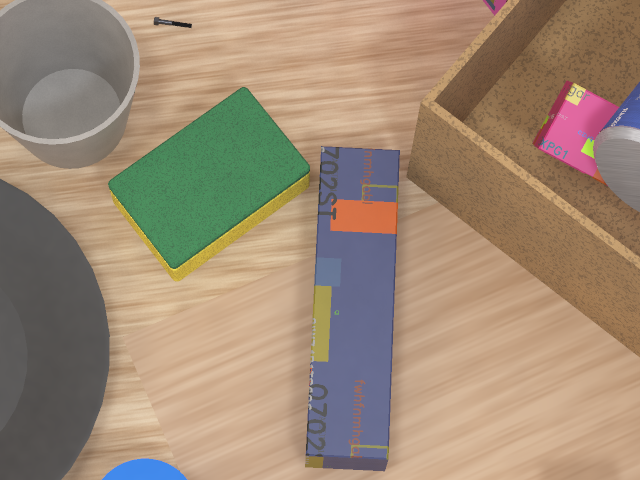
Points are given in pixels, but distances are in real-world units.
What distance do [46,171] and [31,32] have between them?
0.268 feet

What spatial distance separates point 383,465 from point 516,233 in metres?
0.145

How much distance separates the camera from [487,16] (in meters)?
1.081

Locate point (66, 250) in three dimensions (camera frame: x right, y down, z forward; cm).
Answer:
(-14.0, 0.6, 101.3)

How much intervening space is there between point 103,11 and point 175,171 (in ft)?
0.316

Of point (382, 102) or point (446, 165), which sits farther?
point (382, 102)

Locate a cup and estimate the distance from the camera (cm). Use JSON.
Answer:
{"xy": [66, 78], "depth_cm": 106.1}

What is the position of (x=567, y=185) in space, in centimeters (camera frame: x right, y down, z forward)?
(14.2, -3.1, 104.8)

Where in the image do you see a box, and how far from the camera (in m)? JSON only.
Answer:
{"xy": [353, 310], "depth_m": 0.988}

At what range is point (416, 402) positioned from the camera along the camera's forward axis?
3.324 ft

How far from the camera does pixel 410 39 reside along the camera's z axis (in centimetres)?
107.6

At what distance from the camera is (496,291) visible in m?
1.032

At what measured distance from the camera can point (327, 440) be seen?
0.968 m

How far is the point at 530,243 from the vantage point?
99.5cm

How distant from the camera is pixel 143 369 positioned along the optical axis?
1.016 meters

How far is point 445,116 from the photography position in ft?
3.065

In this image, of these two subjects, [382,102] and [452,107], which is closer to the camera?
[452,107]

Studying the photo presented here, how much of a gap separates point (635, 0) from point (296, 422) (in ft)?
1.058
